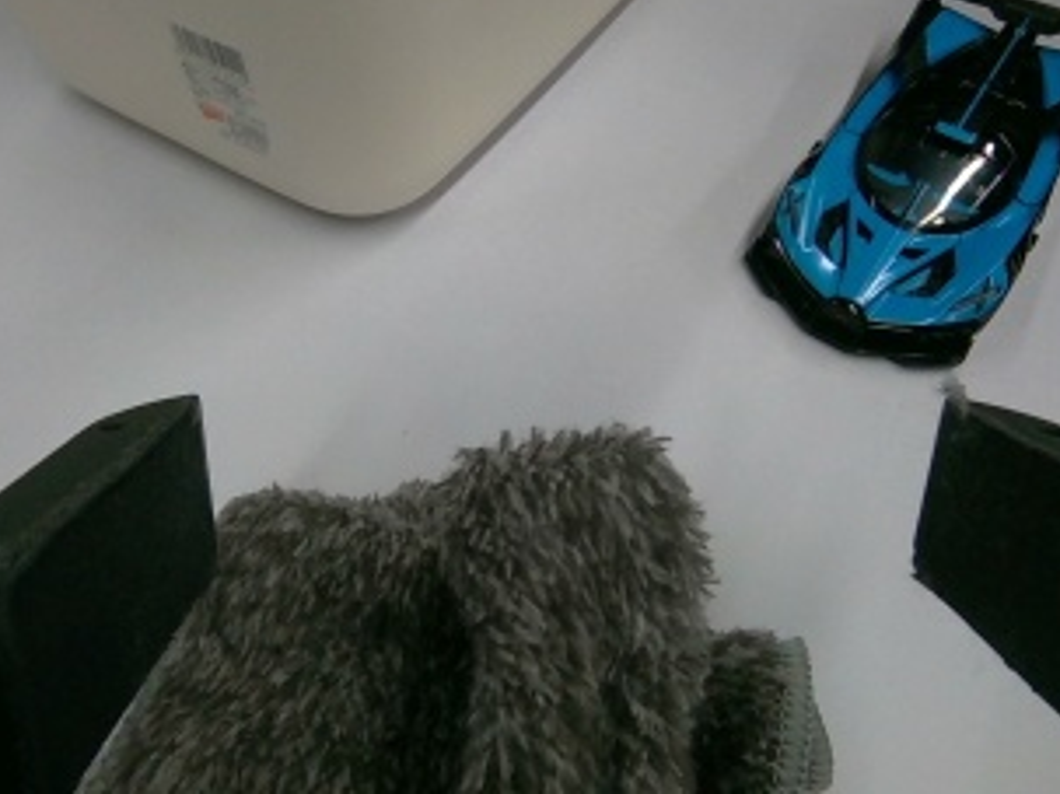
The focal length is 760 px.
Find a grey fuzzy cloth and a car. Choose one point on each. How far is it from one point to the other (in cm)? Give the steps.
Grey fuzzy cloth: pixel (442, 641), depth ≈ 12.9 cm
Car: pixel (890, 246), depth ≈ 21.2 cm
Offset across the image ≈ 14.5 cm
Depth offset = 21.2 - 12.9 = 8.3 cm
Total distance = √(offset across the image² + depth offset²) = √(14.5² + 8.3²) = 16.7 cm
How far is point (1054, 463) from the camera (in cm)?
7.6
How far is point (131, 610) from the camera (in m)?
0.08
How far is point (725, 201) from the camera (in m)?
0.25
